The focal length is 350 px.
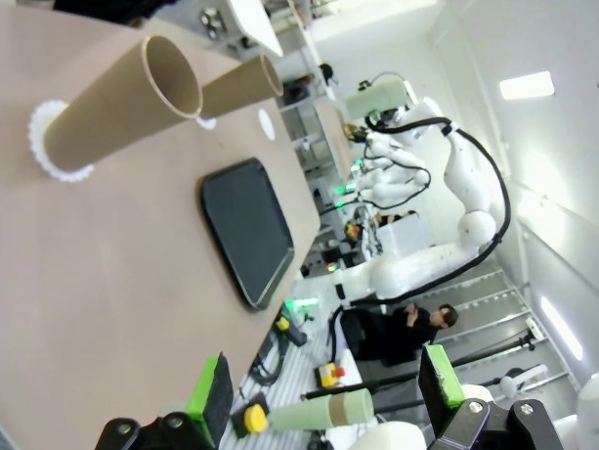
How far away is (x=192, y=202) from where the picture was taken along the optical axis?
1.806ft

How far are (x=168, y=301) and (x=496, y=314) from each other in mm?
4423

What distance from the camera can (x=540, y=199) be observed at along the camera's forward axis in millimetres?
2918

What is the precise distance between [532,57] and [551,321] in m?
2.559

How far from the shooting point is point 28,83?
28.3 cm

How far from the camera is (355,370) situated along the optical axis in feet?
4.707

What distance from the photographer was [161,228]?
0.458 metres

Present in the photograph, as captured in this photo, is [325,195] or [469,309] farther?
[469,309]

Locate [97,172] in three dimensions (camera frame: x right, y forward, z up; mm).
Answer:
(-236, 368, 62)

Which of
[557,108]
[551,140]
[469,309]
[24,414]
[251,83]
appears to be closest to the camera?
[24,414]

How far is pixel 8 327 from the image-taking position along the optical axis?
212 millimetres

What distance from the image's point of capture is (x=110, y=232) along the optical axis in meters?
0.367

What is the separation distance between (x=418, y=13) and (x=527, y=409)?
4304mm

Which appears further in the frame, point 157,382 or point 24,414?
point 157,382

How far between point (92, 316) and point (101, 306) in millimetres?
18

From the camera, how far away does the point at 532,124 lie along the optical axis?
107.80 inches

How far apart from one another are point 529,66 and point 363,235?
210.6cm

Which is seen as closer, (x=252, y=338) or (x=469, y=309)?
(x=252, y=338)

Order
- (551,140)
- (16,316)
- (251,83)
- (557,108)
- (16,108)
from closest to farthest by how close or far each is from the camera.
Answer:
(16,316), (16,108), (251,83), (557,108), (551,140)

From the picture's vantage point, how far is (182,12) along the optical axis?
272.8cm

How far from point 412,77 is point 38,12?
521.9cm

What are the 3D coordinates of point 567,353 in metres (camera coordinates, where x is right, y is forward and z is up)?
(2.636, 2.630, -1.241)

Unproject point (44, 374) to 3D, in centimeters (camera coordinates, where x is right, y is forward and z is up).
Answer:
(-21.9, 23.1, -12.6)
